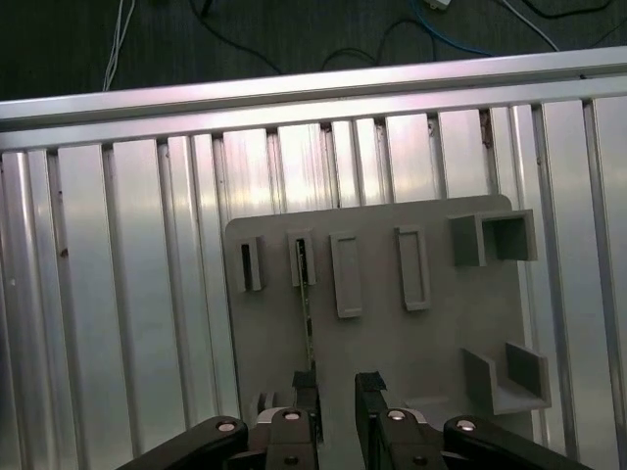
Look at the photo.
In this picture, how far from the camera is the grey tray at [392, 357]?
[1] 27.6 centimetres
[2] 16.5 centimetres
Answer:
1
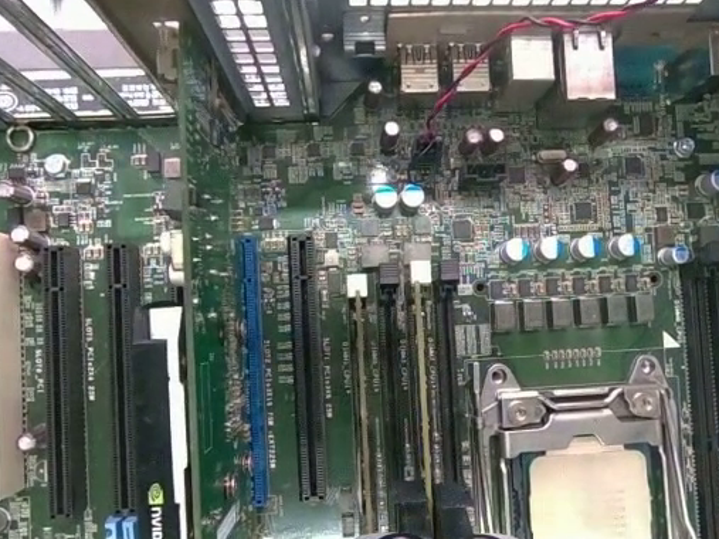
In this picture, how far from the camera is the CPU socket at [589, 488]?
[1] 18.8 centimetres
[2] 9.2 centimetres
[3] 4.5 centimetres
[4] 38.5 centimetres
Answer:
1
